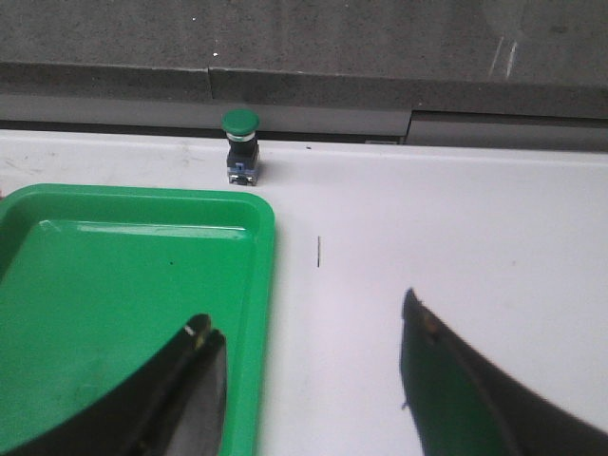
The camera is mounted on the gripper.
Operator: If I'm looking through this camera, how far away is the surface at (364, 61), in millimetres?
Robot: Approximately 512 millimetres.
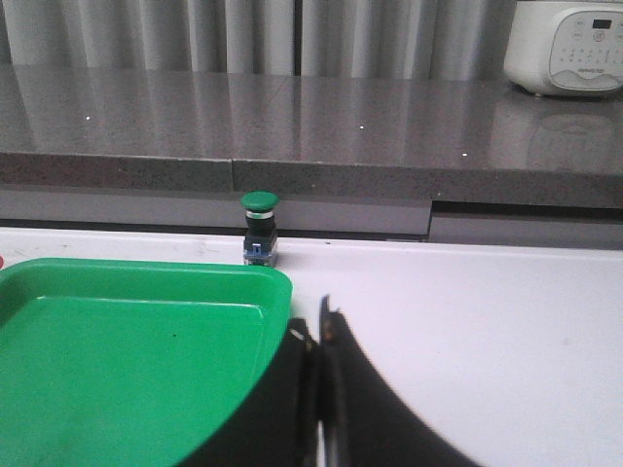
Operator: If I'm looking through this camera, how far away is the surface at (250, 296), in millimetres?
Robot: Approximately 436 millimetres.
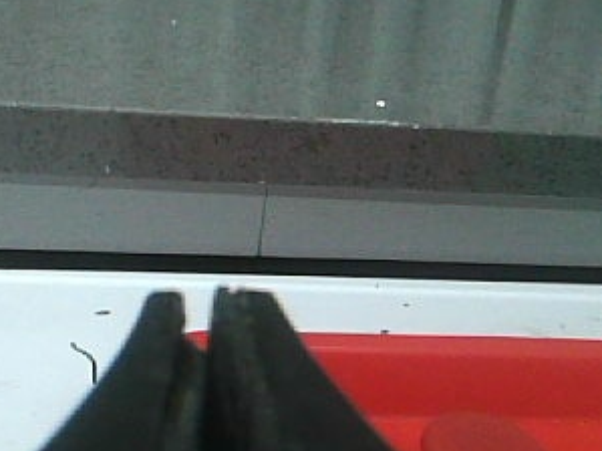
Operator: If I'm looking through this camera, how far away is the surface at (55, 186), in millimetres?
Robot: Approximately 524 millimetres.
